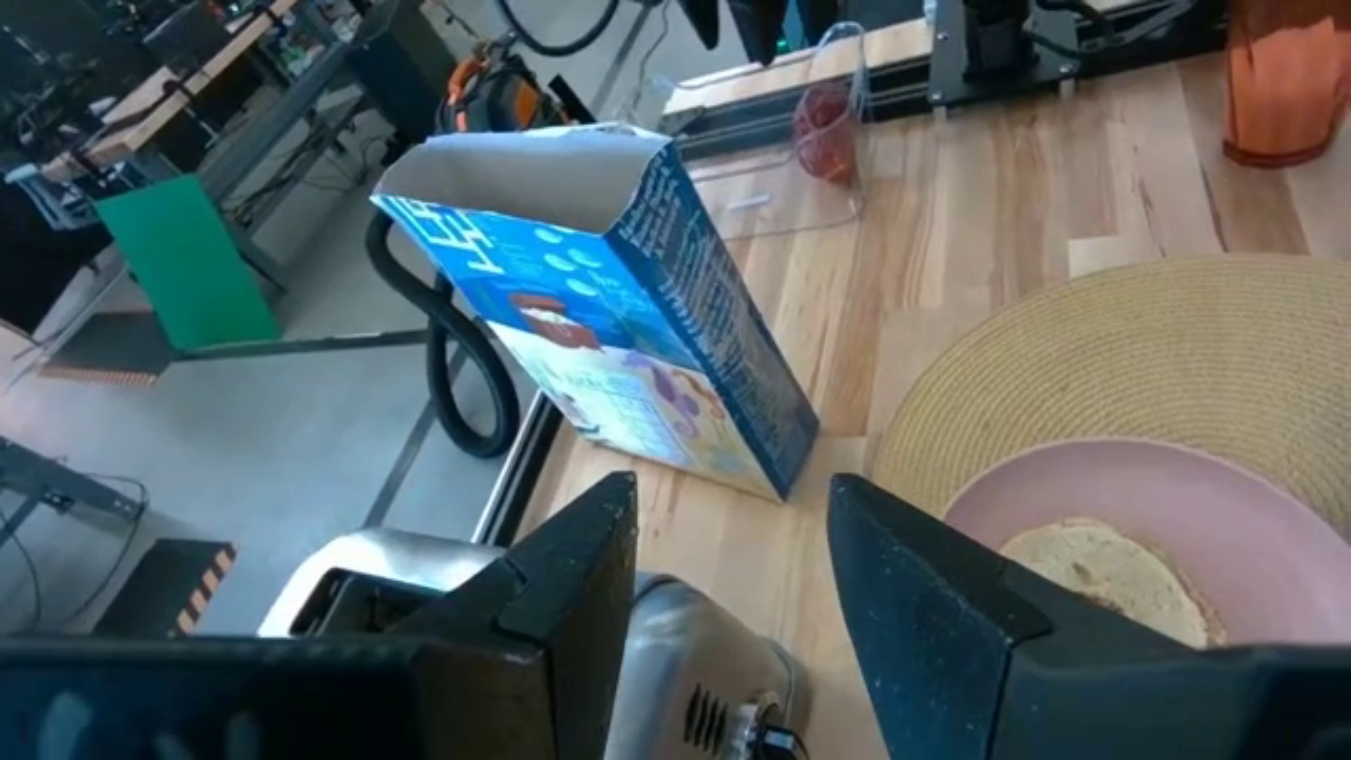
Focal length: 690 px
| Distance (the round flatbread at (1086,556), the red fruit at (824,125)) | 0.445 m |
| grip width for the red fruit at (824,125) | 0.057 m |
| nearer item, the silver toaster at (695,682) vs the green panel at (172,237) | the silver toaster |
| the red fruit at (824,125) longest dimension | 0.086 m |
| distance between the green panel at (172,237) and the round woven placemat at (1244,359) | 3.653 m |
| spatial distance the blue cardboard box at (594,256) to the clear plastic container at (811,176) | 0.419 m |
